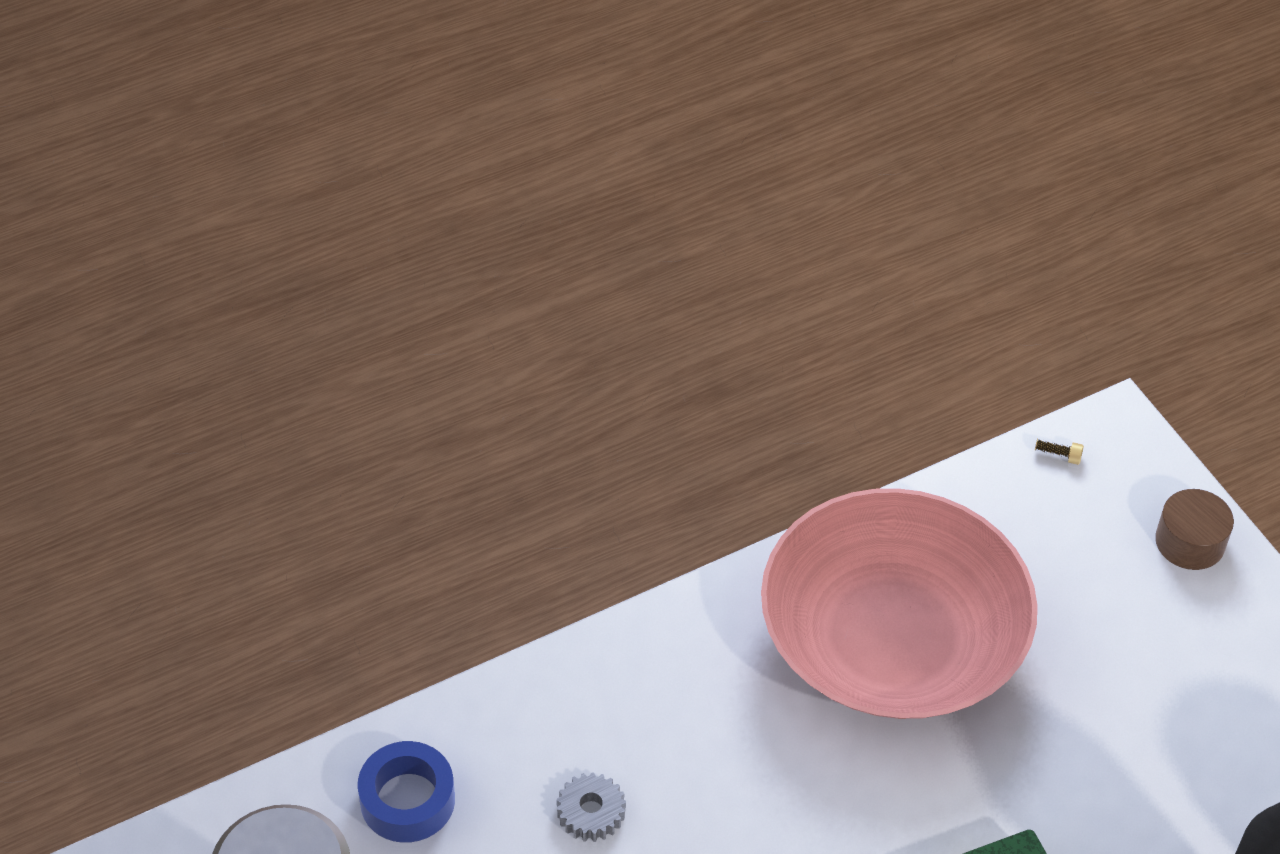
Depth reading at the cylinder at (1194, 529)? Use m. -> 1.38 m
Has the bolt at (1062, 450) got more than 2 m of space between it and the camera? -> no
Give an estimate of the distance between the gear at (594, 820) and the cylinder at (1194, 529). Use m. -> 0.38 m
The surface at (390, 531) or the gear at (594, 820): which one is farther away from the camera? -> the surface at (390, 531)
What is the distance between the bolt at (1062, 450) and the surface at (920, 694), measured point to point? Use m. -> 0.19 m
I'm trying to tell which is farther from the camera, the surface at (811, 682) or the surface at (1203, 144). -> the surface at (1203, 144)
